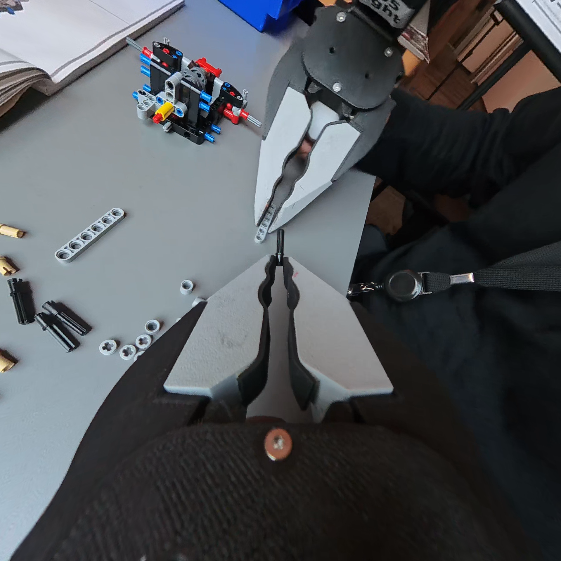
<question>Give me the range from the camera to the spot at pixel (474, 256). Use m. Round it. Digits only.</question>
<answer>0.23</answer>
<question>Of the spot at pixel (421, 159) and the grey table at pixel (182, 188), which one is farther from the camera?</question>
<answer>spot at pixel (421, 159)</answer>
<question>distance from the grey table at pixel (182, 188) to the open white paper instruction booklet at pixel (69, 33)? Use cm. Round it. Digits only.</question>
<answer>17</answer>
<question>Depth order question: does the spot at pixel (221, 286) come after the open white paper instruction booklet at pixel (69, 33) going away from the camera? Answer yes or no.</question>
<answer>No.</answer>
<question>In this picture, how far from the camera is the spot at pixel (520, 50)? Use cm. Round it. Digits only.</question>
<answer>53</answer>
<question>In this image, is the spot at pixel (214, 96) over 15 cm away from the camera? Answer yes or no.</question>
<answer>Yes.</answer>
